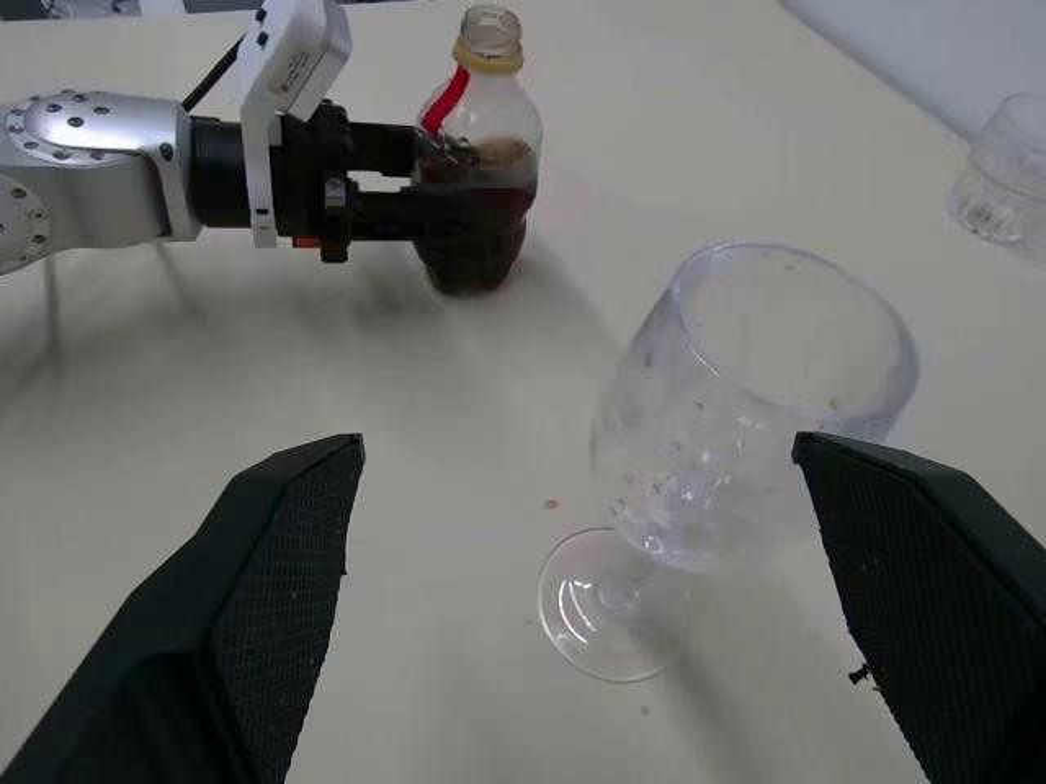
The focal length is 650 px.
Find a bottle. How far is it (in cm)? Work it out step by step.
Location: (478, 123)
Endpoints: (417, 146), (538, 153)
Apparent size = √((538 − 417)² + (153 − 146)²) = 121 px
Real size ≈ 6.1 cm
Depth = focal length × real size / apparent size = 650 × 6.1 / 121 = 32.8 cm
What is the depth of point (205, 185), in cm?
28.7
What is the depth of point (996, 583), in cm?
6.2
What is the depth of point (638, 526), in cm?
17.8
